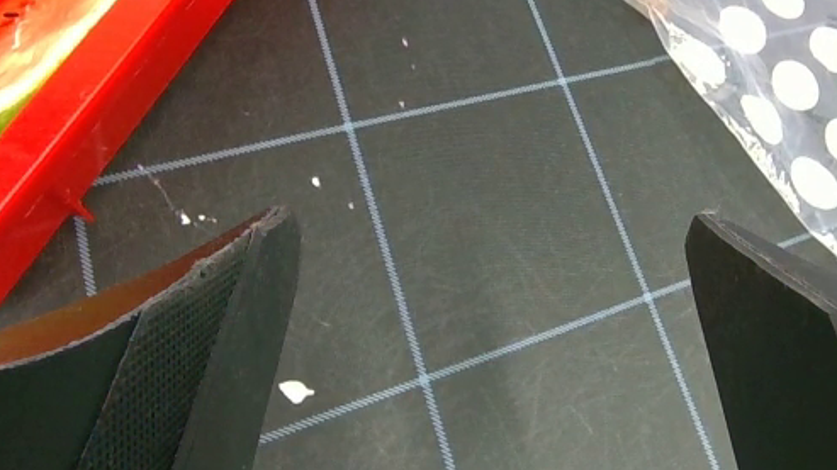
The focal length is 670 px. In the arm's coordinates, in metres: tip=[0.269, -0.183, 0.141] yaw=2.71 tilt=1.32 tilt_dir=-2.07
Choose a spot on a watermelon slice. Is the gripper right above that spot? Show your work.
Watermelon slice: at (22, 41)
Where the gripper would land: (410, 330)
Error right in the image ≈ -0.142 m
Error up in the image ≈ 0.080 m
Image right, in the arm's axes = (cos(yaw), sin(yaw)) = (cos(2.71), sin(2.71)) = (-0.908, 0.418)
Image up, in the arm's axes = (-sin(yaw), cos(yaw)) = (-0.418, -0.908)
Move = error right × image right + error up × image up = -0.142 × (-0.908, 0.418) + 0.080 × (-0.418, -0.908) = (0.095, -0.132) m
Goal = tip + move = (0.269, -0.183) + (0.095, -0.132) = (0.364, -0.315) m
Distance to move = √(0.095² + (-0.132)²) = 0.163 m
Lined up (within 0.02 m)? 0.163 ≥ 0.02, so no
